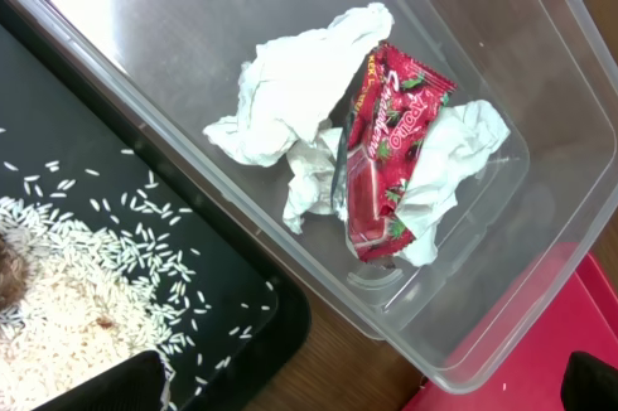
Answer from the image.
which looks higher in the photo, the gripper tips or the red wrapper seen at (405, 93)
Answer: the red wrapper seen at (405, 93)
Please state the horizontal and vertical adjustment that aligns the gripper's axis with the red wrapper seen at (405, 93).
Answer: right: 2.3 centimeters / up: 3.7 centimeters
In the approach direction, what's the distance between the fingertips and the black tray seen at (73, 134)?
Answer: 13.8 centimeters
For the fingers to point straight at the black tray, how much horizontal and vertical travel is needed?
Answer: left: 15.1 centimeters / up: 2.4 centimeters
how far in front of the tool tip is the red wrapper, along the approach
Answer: 18.1 centimeters
